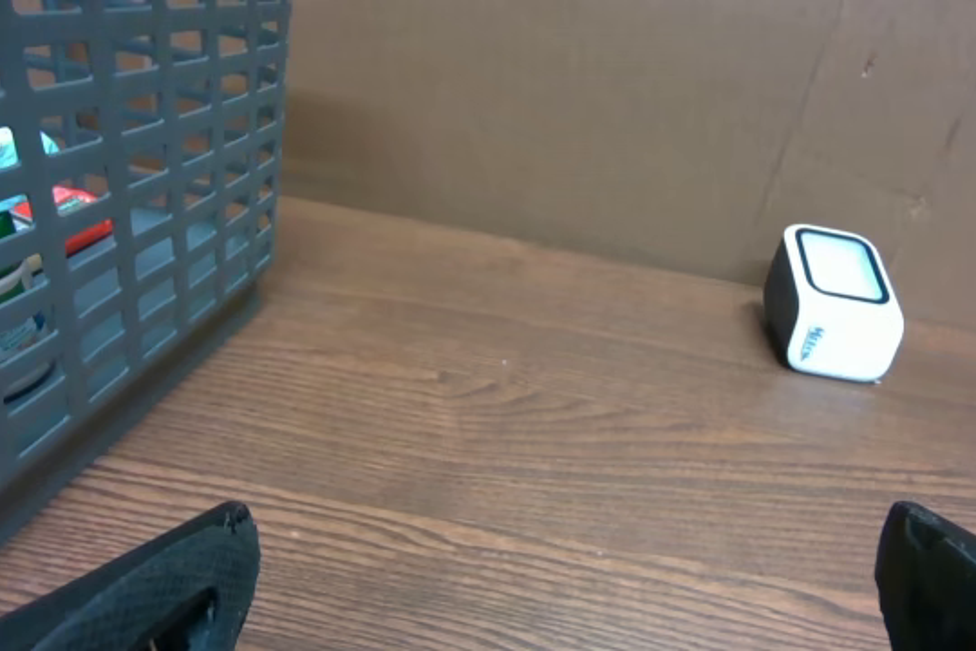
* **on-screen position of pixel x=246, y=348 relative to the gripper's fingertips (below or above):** above
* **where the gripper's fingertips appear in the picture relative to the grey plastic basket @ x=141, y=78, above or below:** below
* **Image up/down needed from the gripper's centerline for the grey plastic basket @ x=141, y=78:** up
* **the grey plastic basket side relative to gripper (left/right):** left
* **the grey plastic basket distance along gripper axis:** 19.0 centimeters
